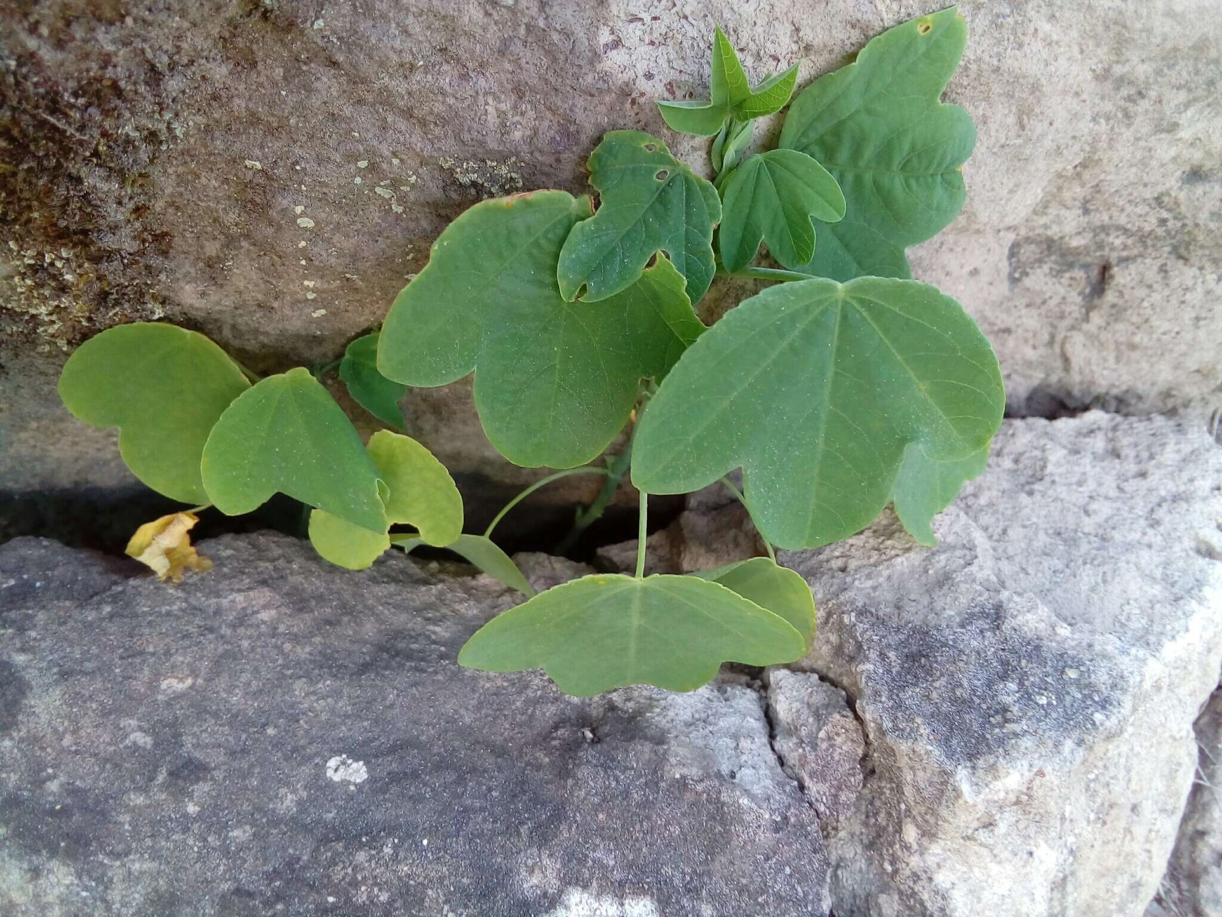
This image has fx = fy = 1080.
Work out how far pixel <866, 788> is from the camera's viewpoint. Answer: 215 mm.
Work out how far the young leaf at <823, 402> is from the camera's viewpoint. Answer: 194 mm.
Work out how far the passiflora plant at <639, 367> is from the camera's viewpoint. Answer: 202 mm.
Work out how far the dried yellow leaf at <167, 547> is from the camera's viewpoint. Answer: 226 mm.
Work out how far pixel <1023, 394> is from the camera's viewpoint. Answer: 296 mm.
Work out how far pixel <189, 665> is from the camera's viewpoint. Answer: 213 mm.
